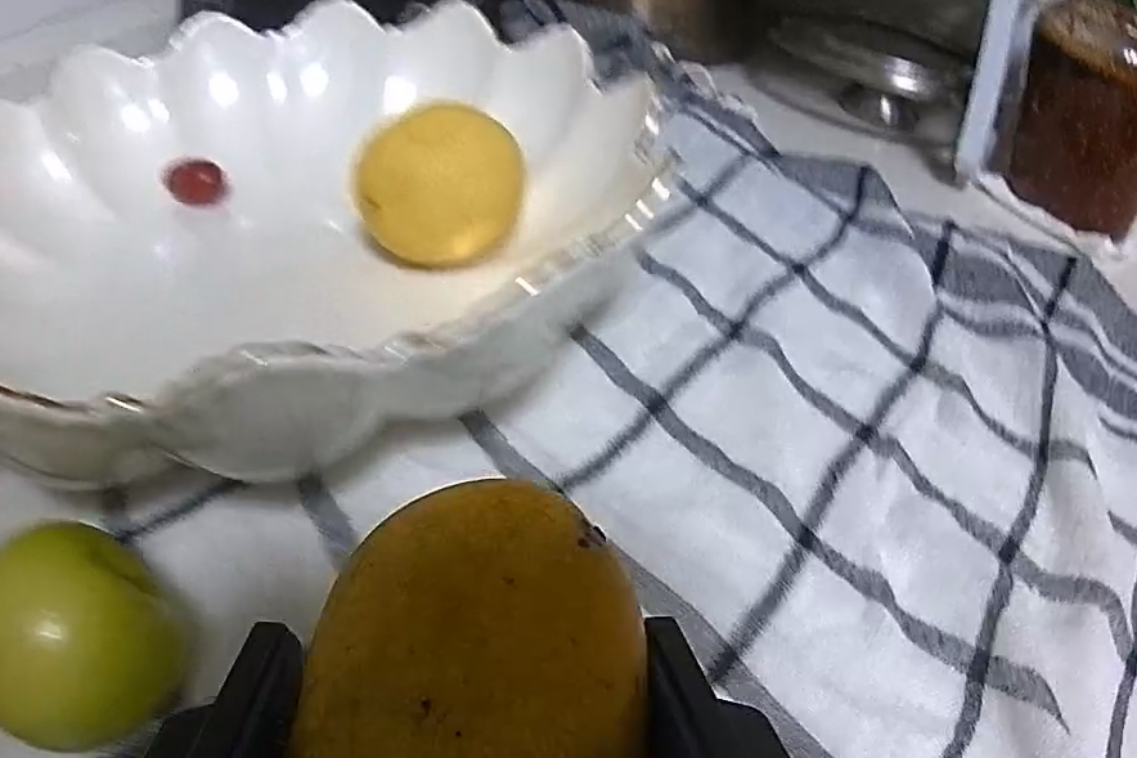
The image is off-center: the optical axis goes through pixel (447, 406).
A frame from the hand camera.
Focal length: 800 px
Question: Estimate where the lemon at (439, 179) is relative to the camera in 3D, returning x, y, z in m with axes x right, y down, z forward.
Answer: (-0.007, -0.078, 0.241)

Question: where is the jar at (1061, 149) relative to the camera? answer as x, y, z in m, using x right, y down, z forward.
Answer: (0.326, -0.151, 0.320)

